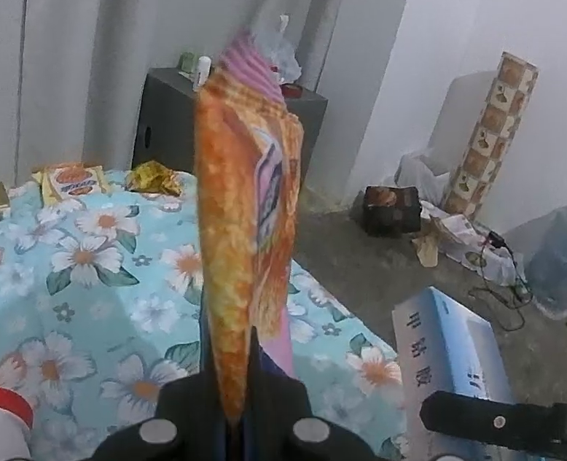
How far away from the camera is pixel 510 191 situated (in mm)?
1617

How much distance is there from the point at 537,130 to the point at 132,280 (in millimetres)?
1647

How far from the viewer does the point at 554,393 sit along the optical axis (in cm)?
108.0

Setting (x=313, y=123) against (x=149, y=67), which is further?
(x=313, y=123)

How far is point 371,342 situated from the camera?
0.392 m

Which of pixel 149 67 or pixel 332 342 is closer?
pixel 332 342

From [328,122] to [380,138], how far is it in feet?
0.650

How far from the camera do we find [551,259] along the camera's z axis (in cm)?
143.8

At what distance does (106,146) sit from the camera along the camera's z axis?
1169 mm

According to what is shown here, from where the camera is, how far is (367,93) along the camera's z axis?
145.5cm

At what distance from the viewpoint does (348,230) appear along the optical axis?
1.515m

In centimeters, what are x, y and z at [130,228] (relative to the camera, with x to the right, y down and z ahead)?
(-14.6, -0.2, 41.6)

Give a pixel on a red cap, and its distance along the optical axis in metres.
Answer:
(3,405), 0.199 metres

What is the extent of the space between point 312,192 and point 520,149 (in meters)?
0.848

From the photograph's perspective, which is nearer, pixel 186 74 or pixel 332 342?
pixel 332 342

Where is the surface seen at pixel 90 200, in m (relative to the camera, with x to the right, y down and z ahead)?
(-0.195, -0.031, 0.426)

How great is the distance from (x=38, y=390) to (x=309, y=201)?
139.3 cm

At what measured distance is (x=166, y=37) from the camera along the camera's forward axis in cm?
118.8
